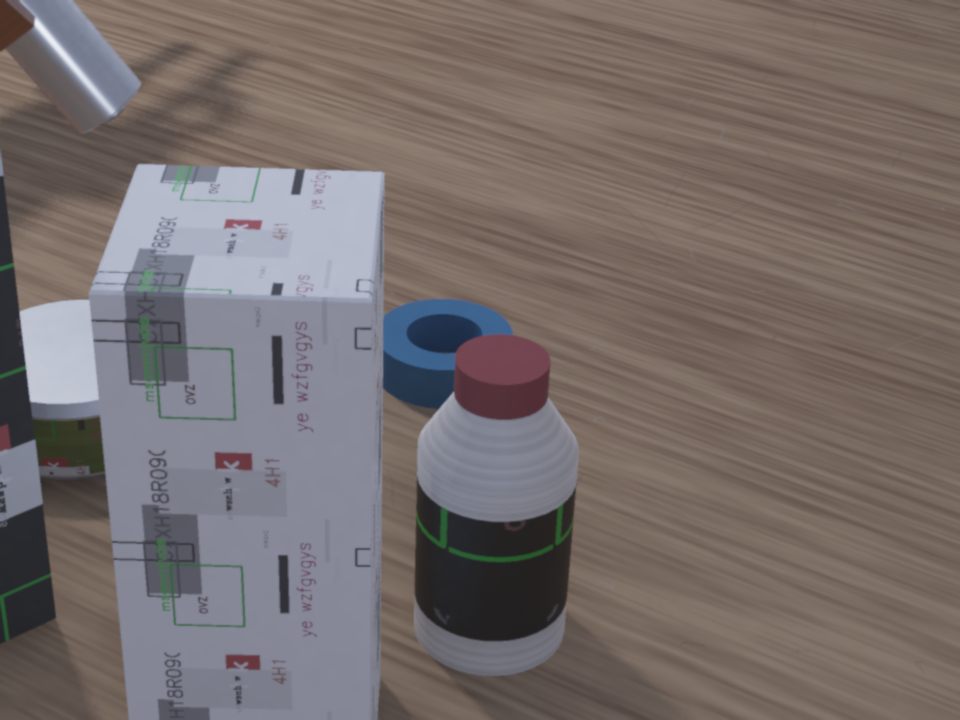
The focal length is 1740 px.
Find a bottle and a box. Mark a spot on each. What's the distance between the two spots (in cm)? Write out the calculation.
Bottle: at (494, 513), depth ≈ 54.5 cm
Box: at (245, 440), depth ≈ 44.1 cm
Gap across the image ≈ 7.0 cm
Depth gap = 54.5 - 44.1 = 10.4 cm
Distance = √(gap across the image² + depth gap²) = √(7.0² + 10.4²) = 12.5 cm
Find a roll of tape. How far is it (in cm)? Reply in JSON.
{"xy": [426, 335], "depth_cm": 74.7}
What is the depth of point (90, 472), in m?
0.66
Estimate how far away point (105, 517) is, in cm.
64.6
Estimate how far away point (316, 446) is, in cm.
44.2
